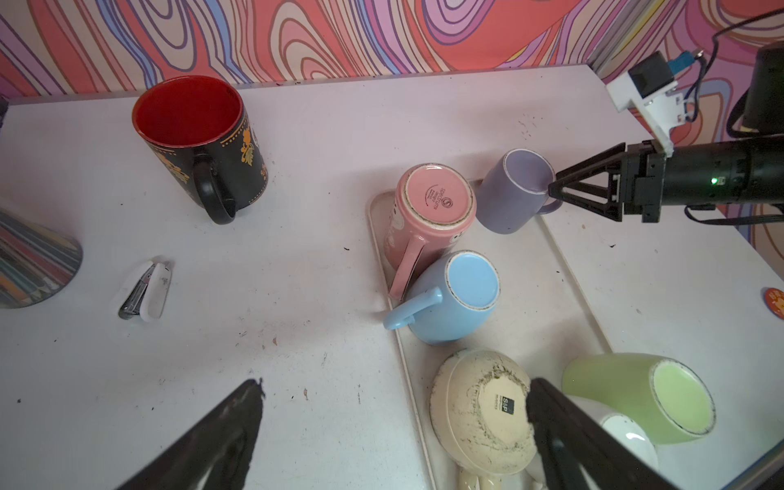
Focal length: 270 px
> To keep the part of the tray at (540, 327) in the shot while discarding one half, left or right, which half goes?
left
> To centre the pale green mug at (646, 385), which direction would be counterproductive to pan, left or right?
left
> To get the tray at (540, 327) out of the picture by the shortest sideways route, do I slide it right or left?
right
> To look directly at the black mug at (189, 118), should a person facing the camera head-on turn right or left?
right
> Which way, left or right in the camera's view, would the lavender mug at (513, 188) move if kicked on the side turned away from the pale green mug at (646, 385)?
right
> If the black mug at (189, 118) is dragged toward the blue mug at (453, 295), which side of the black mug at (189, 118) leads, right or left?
right
